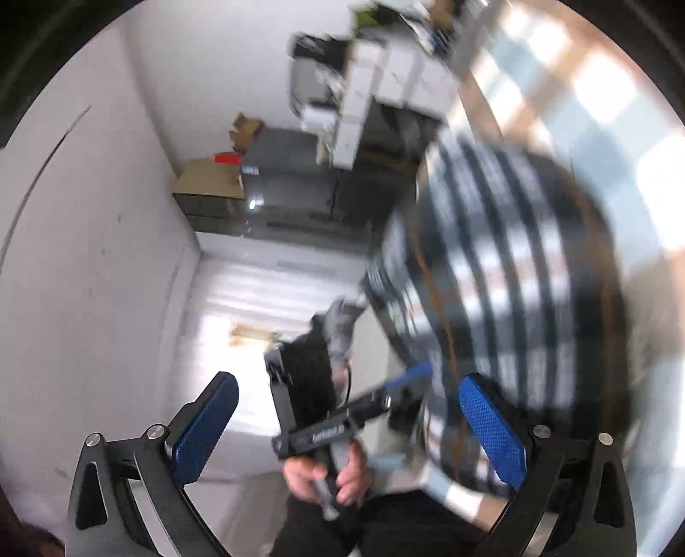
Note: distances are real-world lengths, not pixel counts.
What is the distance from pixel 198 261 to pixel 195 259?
0.373 feet

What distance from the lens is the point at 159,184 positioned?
1989mm

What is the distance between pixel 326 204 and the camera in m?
2.06

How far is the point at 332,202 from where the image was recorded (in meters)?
2.03

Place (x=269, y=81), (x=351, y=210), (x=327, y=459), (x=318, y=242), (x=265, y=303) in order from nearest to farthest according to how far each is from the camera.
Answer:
(x=327, y=459) → (x=269, y=81) → (x=351, y=210) → (x=318, y=242) → (x=265, y=303)

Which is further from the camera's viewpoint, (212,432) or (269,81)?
(269,81)

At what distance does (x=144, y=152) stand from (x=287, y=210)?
5.144 ft

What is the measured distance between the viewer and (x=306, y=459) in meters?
0.23

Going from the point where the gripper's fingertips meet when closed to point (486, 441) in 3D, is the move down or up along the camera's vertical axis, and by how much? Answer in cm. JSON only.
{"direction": "down", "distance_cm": 2.1}

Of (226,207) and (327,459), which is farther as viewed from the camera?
(226,207)

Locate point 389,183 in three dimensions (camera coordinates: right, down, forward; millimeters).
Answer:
(281, -812, 1785)

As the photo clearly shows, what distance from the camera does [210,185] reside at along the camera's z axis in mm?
2110

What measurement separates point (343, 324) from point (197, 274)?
2.67 m

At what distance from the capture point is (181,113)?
5.095ft

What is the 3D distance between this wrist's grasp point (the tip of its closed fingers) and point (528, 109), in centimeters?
29.0

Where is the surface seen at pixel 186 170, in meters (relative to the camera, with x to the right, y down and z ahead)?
(-1.677, -1.276, 2.101)

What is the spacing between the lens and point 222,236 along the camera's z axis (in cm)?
278.2

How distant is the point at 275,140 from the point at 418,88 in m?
1.20

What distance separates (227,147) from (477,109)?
8.180 ft

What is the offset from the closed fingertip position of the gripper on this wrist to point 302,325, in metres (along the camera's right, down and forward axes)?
(-0.654, 0.362, 3.365)

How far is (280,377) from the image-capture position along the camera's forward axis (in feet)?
0.83

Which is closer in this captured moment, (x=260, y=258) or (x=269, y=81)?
(x=269, y=81)

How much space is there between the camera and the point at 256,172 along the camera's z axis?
1.75 meters

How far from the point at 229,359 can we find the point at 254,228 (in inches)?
68.22

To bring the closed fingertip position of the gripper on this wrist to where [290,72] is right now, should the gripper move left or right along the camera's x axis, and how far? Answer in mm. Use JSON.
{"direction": "left", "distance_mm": 419}

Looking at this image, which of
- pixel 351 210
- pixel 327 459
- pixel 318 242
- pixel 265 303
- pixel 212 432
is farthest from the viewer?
pixel 265 303

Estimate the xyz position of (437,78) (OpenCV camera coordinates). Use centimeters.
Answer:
(42.9, -107.9, 93.4)
